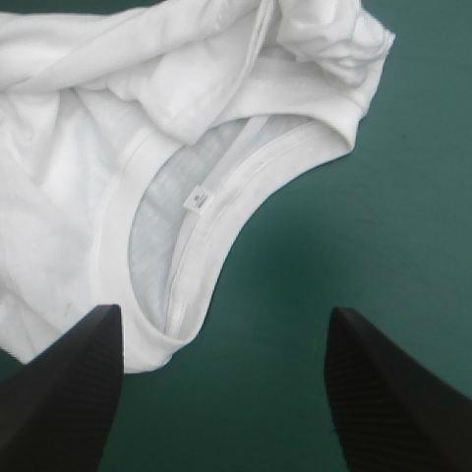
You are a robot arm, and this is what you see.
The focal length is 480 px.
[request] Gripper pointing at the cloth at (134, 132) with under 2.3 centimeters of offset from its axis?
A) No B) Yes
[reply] A
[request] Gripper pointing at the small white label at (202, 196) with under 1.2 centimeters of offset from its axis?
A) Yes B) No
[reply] B
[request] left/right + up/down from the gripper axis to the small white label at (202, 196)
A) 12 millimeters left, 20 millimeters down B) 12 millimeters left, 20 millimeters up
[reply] A
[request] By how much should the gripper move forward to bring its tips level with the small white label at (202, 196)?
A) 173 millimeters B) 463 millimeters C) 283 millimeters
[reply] A
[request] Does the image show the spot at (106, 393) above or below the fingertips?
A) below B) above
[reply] A
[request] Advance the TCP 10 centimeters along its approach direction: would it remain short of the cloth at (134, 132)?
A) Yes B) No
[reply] A
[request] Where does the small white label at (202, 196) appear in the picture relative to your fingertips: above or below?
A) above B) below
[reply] A
